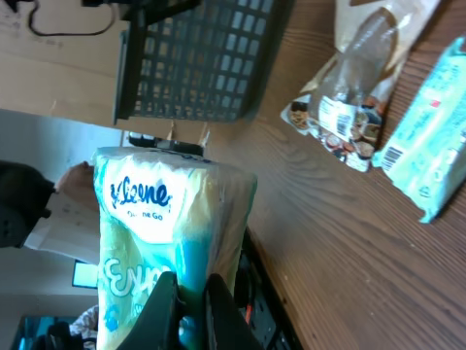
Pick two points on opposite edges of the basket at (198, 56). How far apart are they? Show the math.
Actual span ≈ 28.2 cm
Edge pixels: (119, 61), (273, 61)
Span in pixels = 273 - 119 = 154 px
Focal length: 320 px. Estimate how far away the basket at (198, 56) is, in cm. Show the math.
Distance from the camera = focal length * actual span / span in pixels = 320 * 28.2 / 154 = 58.6 cm
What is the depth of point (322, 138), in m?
0.376
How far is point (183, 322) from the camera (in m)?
0.084
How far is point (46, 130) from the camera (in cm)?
400.9
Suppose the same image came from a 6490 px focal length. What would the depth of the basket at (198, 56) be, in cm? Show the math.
Distance from the camera = focal length * actual span / span in pixels = 6490 * 28.2 / 154 = 1188.4 cm
